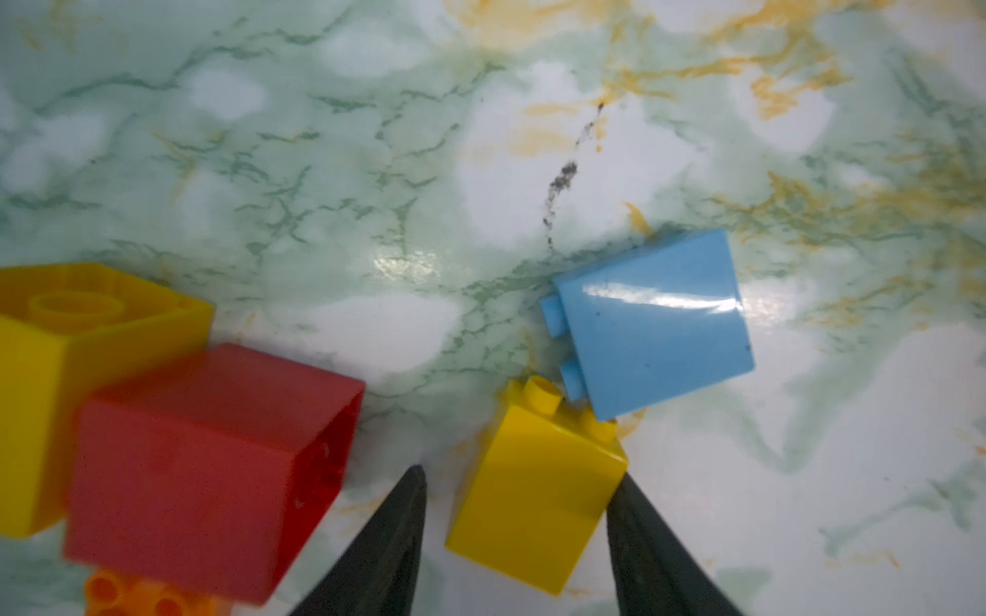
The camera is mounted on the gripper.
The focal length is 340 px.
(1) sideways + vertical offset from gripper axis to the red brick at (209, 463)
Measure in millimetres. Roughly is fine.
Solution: Left by 57 millimeters, then up by 31 millimeters.
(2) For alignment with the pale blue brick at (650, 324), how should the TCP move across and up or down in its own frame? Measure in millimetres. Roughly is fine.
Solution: Right by 32 millimeters, then up by 46 millimeters.
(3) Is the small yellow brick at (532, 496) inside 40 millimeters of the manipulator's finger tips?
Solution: Yes.
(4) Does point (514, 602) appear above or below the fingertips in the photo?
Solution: Below.
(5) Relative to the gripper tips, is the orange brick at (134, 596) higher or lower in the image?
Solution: Lower.
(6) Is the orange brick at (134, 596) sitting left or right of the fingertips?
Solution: Left.
